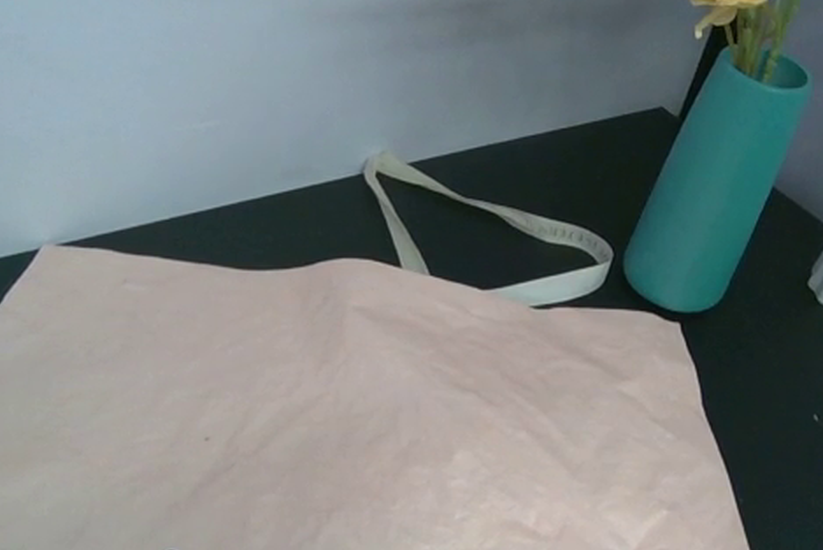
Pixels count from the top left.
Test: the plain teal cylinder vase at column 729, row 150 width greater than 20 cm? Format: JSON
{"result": false}

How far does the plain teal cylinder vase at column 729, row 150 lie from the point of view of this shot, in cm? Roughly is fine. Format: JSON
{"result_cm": 51}

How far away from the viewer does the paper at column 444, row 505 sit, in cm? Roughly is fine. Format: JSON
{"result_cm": 45}

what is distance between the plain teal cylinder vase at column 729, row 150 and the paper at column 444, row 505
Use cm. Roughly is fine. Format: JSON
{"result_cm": 33}

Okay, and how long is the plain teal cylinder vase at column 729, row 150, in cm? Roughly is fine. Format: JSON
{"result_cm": 20}

